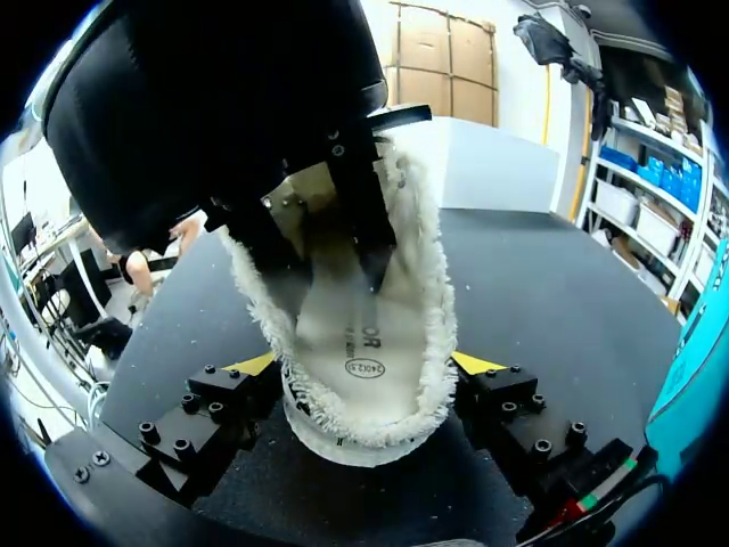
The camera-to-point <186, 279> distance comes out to 0.190 metres.
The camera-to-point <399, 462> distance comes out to 0.082 metres.
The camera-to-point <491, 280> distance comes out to 0.197 metres.
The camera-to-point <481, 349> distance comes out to 0.135 metres.
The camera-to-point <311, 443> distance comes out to 0.076 metres.
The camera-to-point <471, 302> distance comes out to 0.173 metres.
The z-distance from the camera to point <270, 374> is 0.087 metres.
